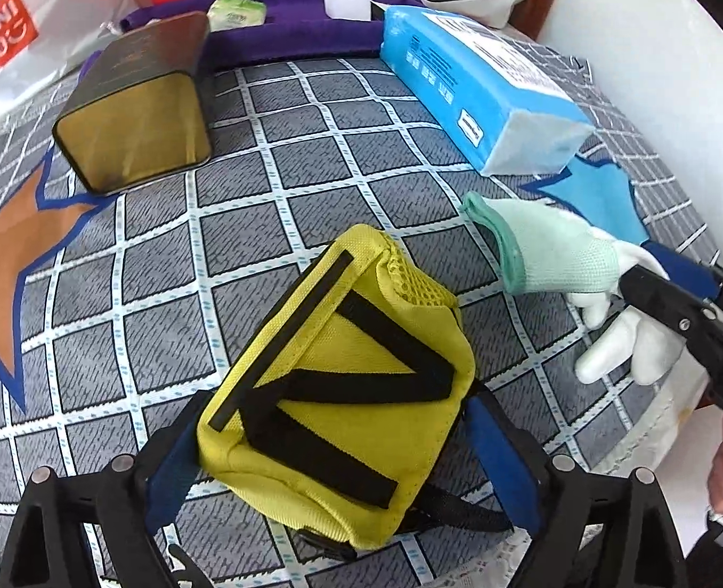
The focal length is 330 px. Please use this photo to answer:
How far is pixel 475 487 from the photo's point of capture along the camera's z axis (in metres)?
0.108

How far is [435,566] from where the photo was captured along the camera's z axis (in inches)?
3.54

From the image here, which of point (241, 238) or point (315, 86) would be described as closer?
point (241, 238)

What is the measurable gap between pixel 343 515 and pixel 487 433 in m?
0.051

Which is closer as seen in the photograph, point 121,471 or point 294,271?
point 121,471

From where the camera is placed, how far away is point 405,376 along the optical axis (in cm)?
10.7

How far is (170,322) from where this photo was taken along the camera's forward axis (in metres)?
0.115

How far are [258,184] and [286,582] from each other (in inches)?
6.91

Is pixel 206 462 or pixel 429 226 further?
pixel 429 226

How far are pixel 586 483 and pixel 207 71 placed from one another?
25.3cm

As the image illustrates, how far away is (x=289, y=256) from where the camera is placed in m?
0.137

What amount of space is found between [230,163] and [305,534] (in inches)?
6.80

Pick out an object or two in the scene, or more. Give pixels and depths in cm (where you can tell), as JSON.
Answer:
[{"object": "checked grey bed cover", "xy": [243, 234], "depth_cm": 13.9}, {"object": "glove", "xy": [563, 260], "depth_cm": 11.6}, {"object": "yellow mesh pouch", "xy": [339, 362]}]

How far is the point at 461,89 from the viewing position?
0.160m

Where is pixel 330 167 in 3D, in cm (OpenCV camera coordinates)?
(-1.6, -6.7, 16.4)

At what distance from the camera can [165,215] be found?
0.138 m

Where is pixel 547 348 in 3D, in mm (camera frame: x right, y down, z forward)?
(91, 26, 140)

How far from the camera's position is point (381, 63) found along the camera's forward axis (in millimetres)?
230
